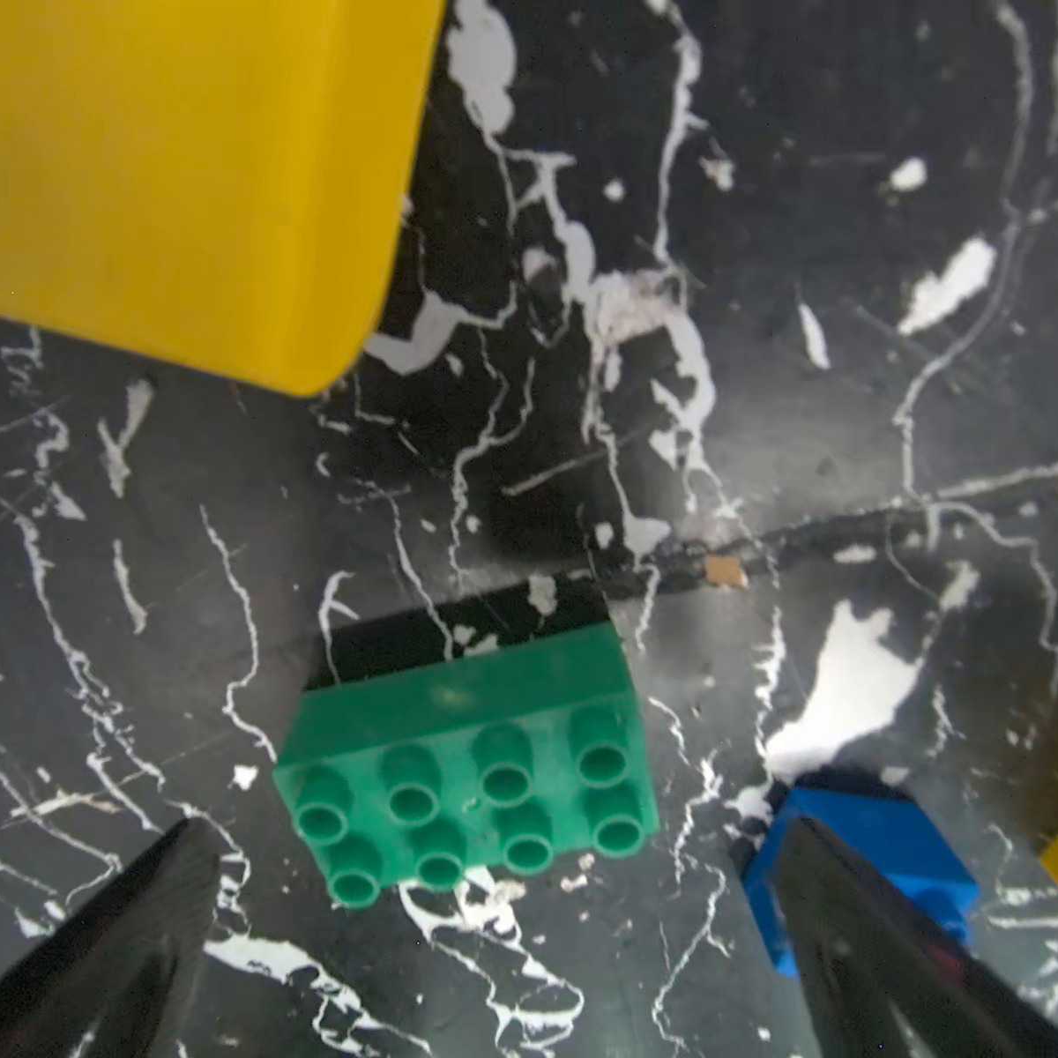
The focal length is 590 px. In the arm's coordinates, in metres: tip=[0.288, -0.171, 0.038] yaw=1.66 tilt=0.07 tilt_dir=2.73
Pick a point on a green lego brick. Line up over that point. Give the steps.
Green lego brick: at (468, 762)
Where the gripper would land: (499, 823)
Gap right in the image ≈ -0.005 m
Gap up in the image ≈ 0.009 m
Image right, in the arm's axes = (cos(yaw), sin(yaw)) = (cos(1.66), sin(1.66)) = (-0.089, 0.996)
Image up, in the arm's axes = (-sin(yaw), cos(yaw)) = (-0.996, -0.089)
Move = gap right × image right + gap up × image up = -0.005 × (-0.089, 0.996) + 0.009 × (-0.996, -0.089) = (-0.009, -0.006) m
Goal = tip + move = (0.288, -0.171) + (-0.009, -0.006) = (0.279, -0.177) m
Distance to move = √((-0.009)² + (-0.006)²) = 0.011 m
Lined up to begin with (within 0.02 m)? 0.011 < 0.02, so yes
